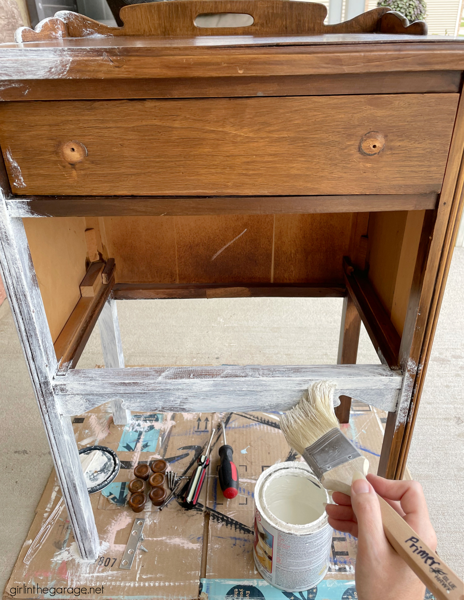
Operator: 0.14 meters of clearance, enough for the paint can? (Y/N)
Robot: Y.
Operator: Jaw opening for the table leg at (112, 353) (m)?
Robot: I'd say 0.033 meters.
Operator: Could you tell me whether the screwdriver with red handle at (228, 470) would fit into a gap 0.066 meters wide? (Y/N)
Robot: Y.
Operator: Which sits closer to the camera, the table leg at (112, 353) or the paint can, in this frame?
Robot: The paint can, I think.
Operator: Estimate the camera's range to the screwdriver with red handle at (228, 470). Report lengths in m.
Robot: Its depth is about 0.991 meters.
